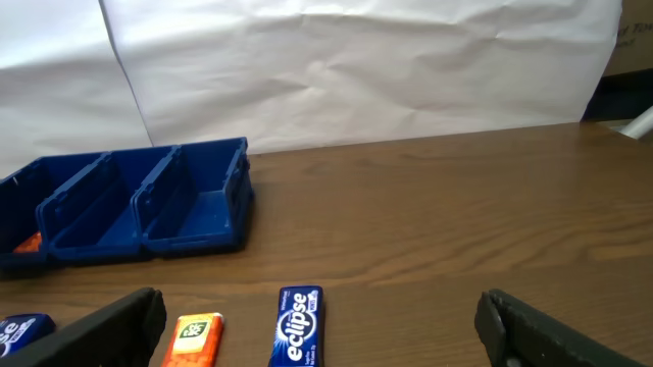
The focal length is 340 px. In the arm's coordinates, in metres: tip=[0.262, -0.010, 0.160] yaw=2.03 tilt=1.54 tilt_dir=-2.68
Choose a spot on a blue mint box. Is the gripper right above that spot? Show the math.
Blue mint box: pixel (300, 319)
Spot straight below the gripper: below the image
Error right in the image ≈ -0.034 m
Error up in the image ≈ 0.106 m
Image right, in the arm's axes = (cos(yaw), sin(yaw)) = (cos(2.03), sin(2.03)) = (-0.443, 0.896)
Image up, in the arm's axes = (-sin(yaw), cos(yaw)) = (-0.896, -0.443)
Move = error right × image right + error up × image up = -0.034 × (-0.443, 0.896) + 0.106 × (-0.896, -0.443) = (-0.080, -0.077) m
Goal = tip + move = (0.262, -0.010) + (-0.080, -0.077) = (0.182, -0.087) m
Distance to move = √((-0.080)² + (-0.077)²) = 0.111 m
Lined up (within 0.02 m)? 0.111 ≥ 0.02, so no
